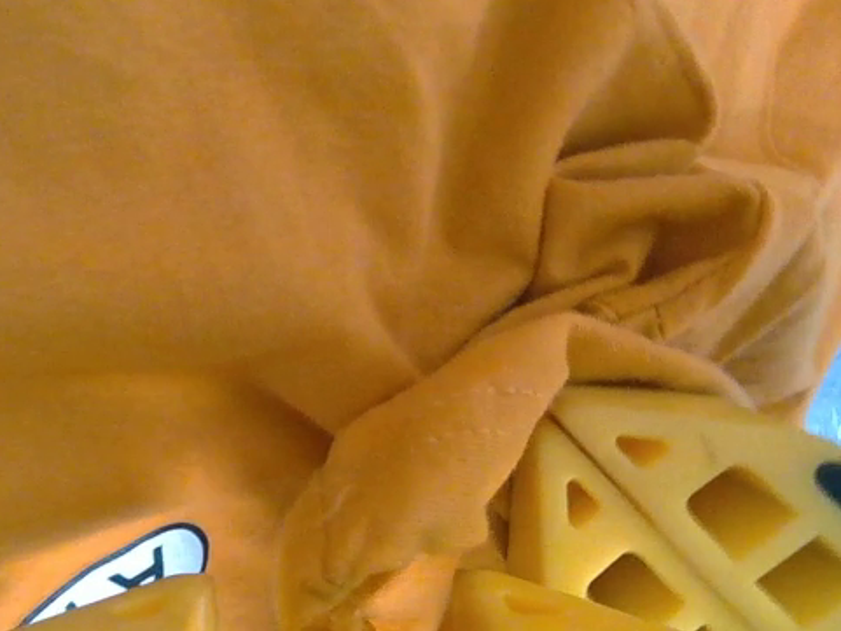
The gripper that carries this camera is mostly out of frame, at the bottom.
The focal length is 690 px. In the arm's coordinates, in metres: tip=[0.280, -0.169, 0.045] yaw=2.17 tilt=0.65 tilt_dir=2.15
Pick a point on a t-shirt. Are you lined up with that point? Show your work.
T-shirt: pixel (104, 193)
Spot straight below the gripper: (220, 498)
Gap right in the image ≈ -0.013 m
Gap up in the image ≈ 0.054 m
Image right, in the arm's axes = (cos(yaw), sin(yaw)) = (cos(2.17), sin(2.17)) = (-0.564, 0.826)
Image up, in the arm's axes = (-sin(yaw), cos(yaw)) = (-0.826, -0.564)
Move = gap right * image right + gap up * image up = -0.013 * (-0.564, 0.826) + 0.054 * (-0.826, -0.564) = (-0.037, -0.041) m
Target = tip + move = (0.280, -0.169) + (-0.037, -0.041) = (0.243, -0.210) m
Distance to move = sqrt((-0.037)^2 + (-0.041)^2) = 0.055 m
Lined up (within 0.02 m)? 0.055 >= 0.02, so no
